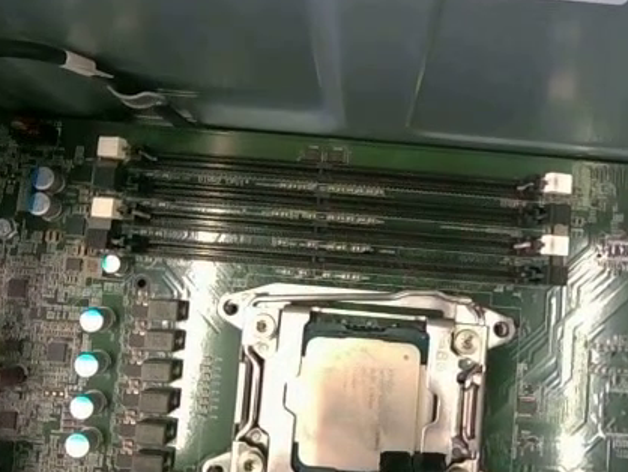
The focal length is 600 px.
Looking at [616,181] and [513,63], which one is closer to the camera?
[513,63]

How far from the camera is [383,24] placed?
0.130m

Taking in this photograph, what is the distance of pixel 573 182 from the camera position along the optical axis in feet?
0.675

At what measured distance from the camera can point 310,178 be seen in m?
0.211

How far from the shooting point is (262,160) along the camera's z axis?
0.212 m

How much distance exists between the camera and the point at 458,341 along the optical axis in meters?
0.196

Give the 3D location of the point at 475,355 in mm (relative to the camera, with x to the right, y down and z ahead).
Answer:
(55, 40, 197)

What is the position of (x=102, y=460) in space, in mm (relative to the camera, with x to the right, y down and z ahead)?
(-71, 76, 208)

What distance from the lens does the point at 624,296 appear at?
0.656ft

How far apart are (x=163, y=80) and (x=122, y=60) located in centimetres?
1.5

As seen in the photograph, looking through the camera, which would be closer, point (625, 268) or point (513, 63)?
point (513, 63)

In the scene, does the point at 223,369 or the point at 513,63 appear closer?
the point at 513,63

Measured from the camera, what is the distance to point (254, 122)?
0.215 meters

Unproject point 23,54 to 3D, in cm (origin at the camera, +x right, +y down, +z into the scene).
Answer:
(-7.7, -4.8, 16.6)

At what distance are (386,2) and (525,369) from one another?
0.136 metres

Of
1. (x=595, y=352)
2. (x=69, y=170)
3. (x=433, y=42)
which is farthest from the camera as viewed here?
(x=69, y=170)

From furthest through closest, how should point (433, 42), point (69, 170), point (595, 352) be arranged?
point (69, 170) > point (595, 352) > point (433, 42)

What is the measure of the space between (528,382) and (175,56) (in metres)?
0.153

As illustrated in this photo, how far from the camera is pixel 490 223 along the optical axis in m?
0.203

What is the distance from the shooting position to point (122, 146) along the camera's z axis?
0.661 ft

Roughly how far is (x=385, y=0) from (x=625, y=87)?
71 millimetres

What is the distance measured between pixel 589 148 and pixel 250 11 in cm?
12.9

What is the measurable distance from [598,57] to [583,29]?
0.016 metres
